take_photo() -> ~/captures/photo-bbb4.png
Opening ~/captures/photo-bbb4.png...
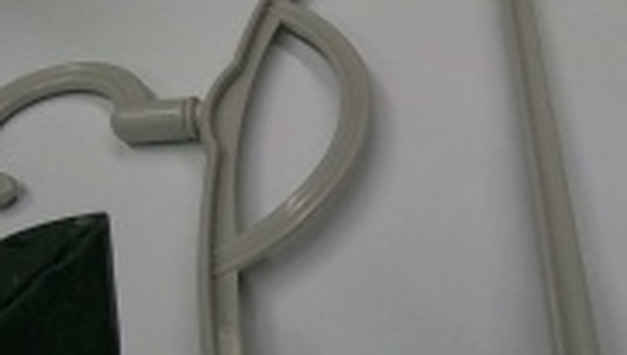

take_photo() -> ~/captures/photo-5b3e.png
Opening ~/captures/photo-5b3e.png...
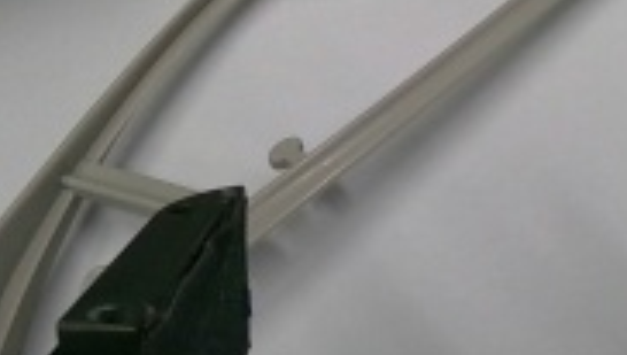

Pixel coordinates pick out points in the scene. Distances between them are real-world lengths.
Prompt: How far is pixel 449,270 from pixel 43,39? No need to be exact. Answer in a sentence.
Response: The Euclidean distance from pixel 449,270 to pixel 43,39 measures 16 cm.

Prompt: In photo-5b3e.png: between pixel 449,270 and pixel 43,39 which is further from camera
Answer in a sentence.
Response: Of pixel 449,270 and pixel 43,39, the more remote from the camera is pixel 43,39.

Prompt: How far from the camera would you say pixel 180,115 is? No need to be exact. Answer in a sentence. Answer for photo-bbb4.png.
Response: Pixel 180,115 appears at a camera distance of 25 cm.

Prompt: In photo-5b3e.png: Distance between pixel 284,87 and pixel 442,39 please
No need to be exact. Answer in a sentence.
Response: A straight line from pixel 284,87 to pixel 442,39 would be 5 cm long.

